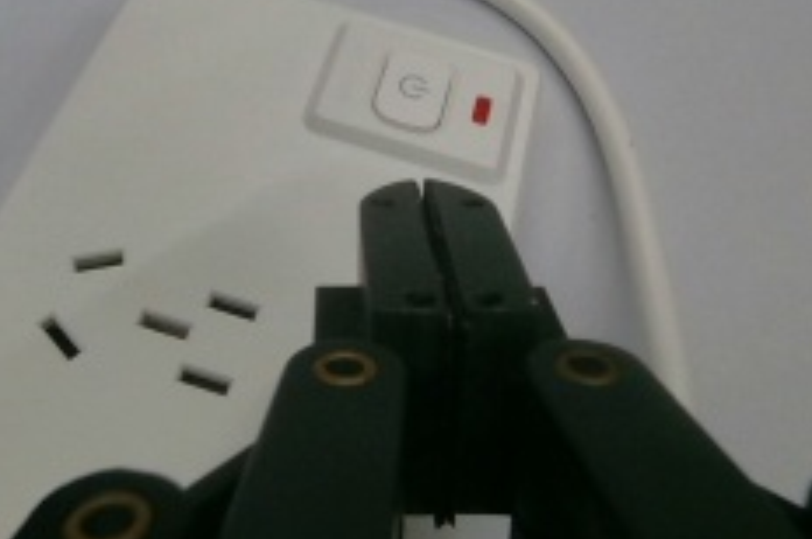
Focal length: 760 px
(1) For the power button, is its width over 1 inch? Return a boolean.
Solution: false
(2) Not the pixel distance, the real one: how far is the power button at (411, 92) from the white power strip at (264, 103) (inches)? No need to be exact. Just the number.
Solution: 1
(3) Guess how far the power button is from the lens. Give it in inches. No need to be exact. Just the number.
Solution: 6
